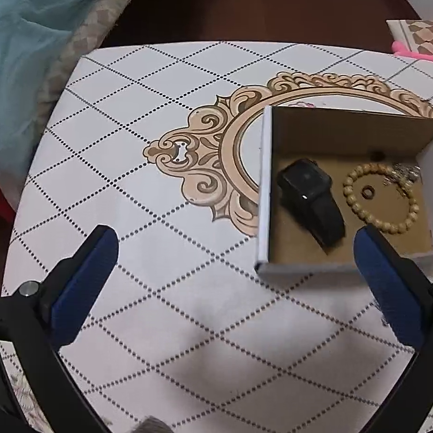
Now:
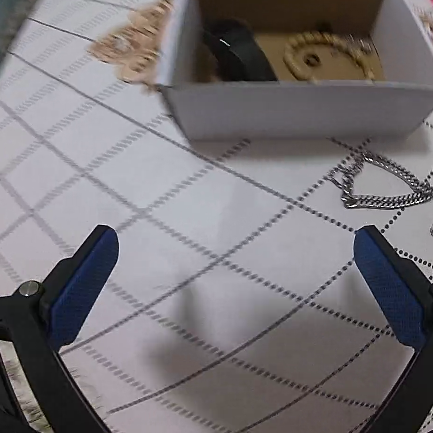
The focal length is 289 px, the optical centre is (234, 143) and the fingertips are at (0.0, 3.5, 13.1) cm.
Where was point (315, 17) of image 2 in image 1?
[372, 145]
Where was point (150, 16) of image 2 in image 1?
[209, 122]
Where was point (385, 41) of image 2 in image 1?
[431, 173]
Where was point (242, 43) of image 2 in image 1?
[319, 199]
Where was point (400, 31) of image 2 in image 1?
out of view
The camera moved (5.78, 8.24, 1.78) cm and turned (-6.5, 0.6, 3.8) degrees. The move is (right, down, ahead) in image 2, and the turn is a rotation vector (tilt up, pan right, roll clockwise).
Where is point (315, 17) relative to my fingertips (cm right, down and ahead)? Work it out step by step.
Same point in image 1: (372, 145)
Lens distortion: too large to triangulate
Depth by eye ≈ 24.2 cm
Right of the camera ≈ 7.5 cm
Down from the camera ≈ -11.7 cm
From the fingertips = (right, down, depth) - fingertips = (7.5, -11.7, 24.2) - (0.0, 3.5, 13.1) = (7.5, -15.2, 11.1) cm
Between the fingers? no
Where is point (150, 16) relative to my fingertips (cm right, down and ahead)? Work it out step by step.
Same point in image 1: (209, 122)
Lens distortion: too large to triangulate
Depth by eye ≈ 28.4 cm
Right of the camera ≈ -9.1 cm
Down from the camera ≈ -13.9 cm
From the fingertips = (right, down, depth) - fingertips = (-9.1, -13.9, 28.4) - (0.0, 3.5, 13.1) = (-9.1, -17.4, 15.3) cm
Between the fingers? no
